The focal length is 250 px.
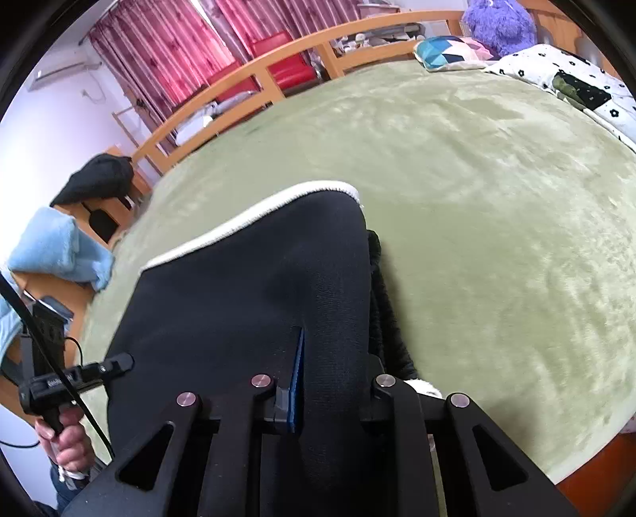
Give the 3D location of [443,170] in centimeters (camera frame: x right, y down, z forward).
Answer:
(15.4, -13.0, 26.8)

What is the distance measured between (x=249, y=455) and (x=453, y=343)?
6.29 inches

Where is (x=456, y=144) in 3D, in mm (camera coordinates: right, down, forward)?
(198, -187, 289)

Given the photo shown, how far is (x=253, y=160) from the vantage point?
1.839 feet

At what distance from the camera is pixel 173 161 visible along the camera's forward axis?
3.187ft

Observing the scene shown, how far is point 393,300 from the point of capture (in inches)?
7.86

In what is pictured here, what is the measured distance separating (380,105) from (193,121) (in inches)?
70.97

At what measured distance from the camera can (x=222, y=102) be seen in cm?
148.7

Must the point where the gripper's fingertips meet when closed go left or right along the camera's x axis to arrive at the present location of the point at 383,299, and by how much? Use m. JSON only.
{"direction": "right", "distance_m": 0.045}

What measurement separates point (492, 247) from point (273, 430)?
220mm

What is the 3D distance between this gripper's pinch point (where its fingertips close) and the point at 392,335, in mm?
58

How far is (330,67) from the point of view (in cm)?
76.1

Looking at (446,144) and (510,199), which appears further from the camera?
(446,144)

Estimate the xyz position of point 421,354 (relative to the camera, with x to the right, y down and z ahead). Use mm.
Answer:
(73, 61, 164)

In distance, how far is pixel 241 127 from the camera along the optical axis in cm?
84.3

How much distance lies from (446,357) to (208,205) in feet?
1.783

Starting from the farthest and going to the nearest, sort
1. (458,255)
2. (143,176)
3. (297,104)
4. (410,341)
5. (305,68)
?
(305,68) > (143,176) > (297,104) > (458,255) > (410,341)

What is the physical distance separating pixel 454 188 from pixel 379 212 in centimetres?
9.7

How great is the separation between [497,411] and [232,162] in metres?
0.764

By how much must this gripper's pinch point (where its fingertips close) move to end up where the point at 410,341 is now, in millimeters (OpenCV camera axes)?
(66, 17, 44)

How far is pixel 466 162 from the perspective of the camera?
0.853 feet

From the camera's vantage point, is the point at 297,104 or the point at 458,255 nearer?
the point at 458,255

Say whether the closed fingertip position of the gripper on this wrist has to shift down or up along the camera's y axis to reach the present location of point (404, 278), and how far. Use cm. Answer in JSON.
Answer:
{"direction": "up", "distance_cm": 3.0}

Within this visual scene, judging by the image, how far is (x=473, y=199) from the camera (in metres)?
0.223

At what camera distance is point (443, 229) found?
218 millimetres

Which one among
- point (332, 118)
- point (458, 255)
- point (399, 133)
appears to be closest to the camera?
point (458, 255)

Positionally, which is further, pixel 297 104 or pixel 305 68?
pixel 305 68
